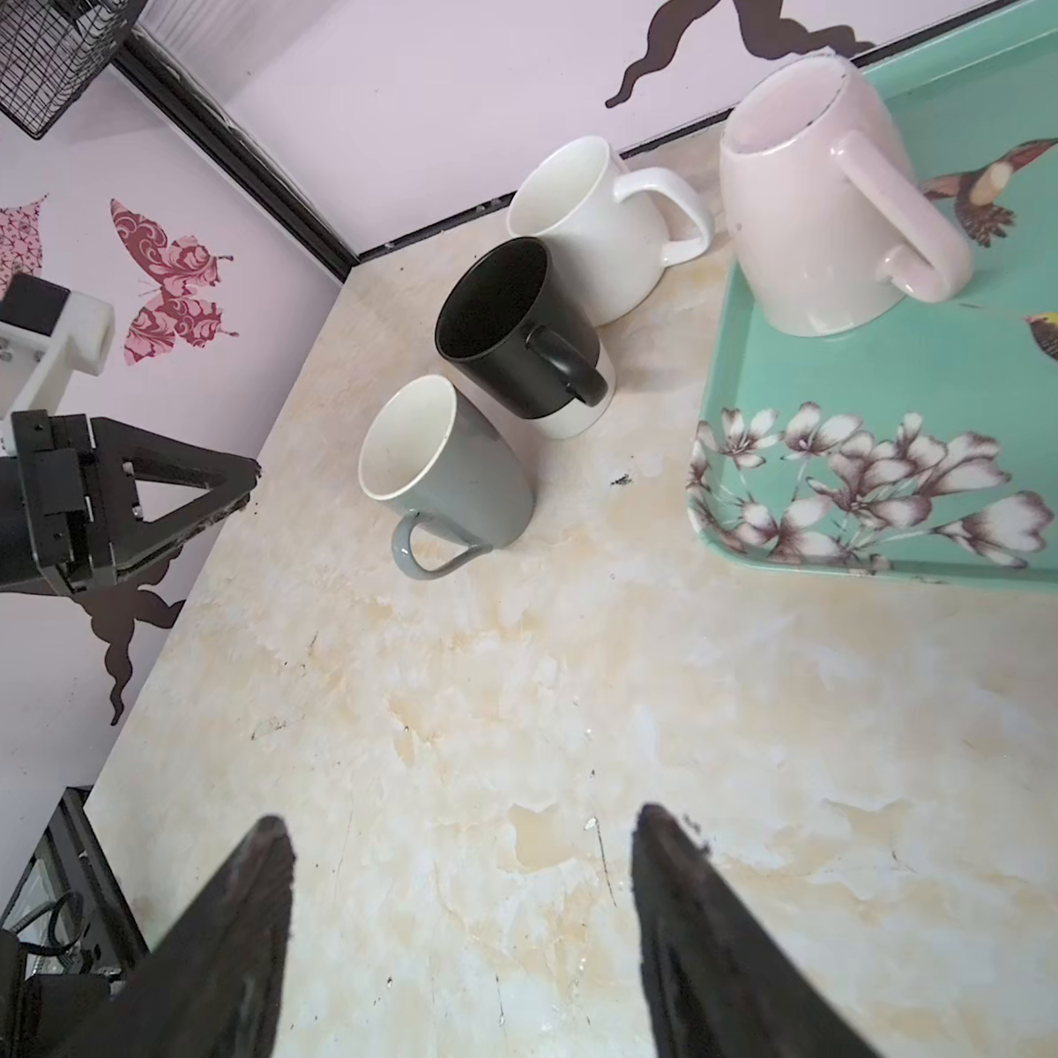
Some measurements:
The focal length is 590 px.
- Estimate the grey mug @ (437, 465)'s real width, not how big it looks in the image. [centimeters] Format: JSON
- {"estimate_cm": 8.5}
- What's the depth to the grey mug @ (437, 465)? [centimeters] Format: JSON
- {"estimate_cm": 33.2}
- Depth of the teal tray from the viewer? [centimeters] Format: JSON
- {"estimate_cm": 24.3}
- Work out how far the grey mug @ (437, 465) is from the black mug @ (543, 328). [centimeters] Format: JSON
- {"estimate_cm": 9.4}
